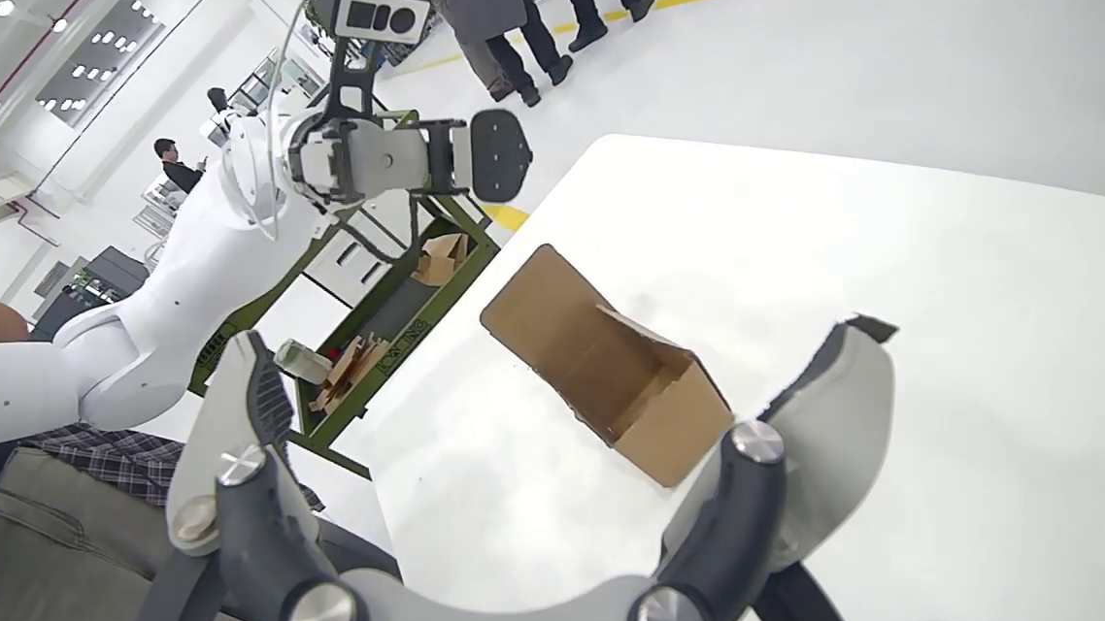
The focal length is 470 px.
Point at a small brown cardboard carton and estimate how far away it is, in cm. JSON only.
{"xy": [443, 256], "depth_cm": 116.7}
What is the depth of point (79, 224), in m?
4.543
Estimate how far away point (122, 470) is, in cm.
58.4
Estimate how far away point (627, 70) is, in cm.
213.1
